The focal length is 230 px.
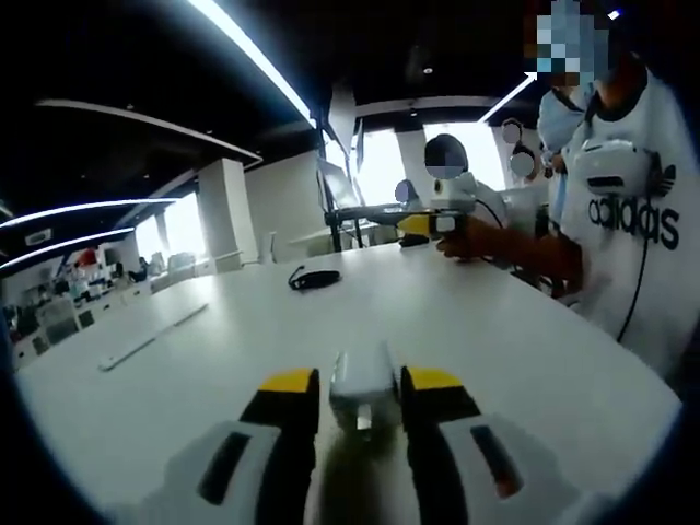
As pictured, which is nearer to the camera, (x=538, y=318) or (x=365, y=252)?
(x=538, y=318)

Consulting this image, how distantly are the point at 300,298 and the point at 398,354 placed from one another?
242 millimetres

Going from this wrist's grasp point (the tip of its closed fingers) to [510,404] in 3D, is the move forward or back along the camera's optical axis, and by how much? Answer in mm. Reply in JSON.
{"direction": "back", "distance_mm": 34}

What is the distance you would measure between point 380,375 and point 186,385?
0.192 metres

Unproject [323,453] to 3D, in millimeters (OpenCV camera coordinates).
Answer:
(-17, 103, 91)

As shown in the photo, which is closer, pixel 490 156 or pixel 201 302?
pixel 201 302

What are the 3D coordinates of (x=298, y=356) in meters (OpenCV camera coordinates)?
(-0.053, 0.089, 0.201)

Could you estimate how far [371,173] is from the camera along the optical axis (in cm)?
465.1

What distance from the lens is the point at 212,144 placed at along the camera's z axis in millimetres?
3153

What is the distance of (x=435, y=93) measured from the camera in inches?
121.14

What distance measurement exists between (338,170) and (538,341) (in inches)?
43.44

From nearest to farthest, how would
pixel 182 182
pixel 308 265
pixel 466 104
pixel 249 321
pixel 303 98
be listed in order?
pixel 249 321
pixel 308 265
pixel 303 98
pixel 466 104
pixel 182 182

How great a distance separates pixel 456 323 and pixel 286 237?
17.594 feet

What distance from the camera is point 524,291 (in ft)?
0.712

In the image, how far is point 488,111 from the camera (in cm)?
346.2

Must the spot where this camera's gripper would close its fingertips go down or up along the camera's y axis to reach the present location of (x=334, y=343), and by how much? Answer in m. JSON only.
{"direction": "down", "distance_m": 0.029}

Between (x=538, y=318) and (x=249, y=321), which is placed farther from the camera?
(x=249, y=321)

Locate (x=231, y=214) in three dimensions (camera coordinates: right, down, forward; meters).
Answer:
(-2.223, -0.838, 3.697)

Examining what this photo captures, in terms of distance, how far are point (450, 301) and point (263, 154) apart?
5.383m

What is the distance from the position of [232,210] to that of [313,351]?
14.022ft

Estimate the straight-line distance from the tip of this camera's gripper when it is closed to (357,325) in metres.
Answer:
0.123

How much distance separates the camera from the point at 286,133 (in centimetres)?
388.5

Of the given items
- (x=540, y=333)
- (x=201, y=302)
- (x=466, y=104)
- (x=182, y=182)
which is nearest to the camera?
(x=540, y=333)

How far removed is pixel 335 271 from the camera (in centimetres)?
47.8

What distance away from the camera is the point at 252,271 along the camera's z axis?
2.606ft

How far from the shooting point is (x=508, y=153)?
4085mm

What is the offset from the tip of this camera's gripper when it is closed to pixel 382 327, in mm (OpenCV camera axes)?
(31, 17, 104)
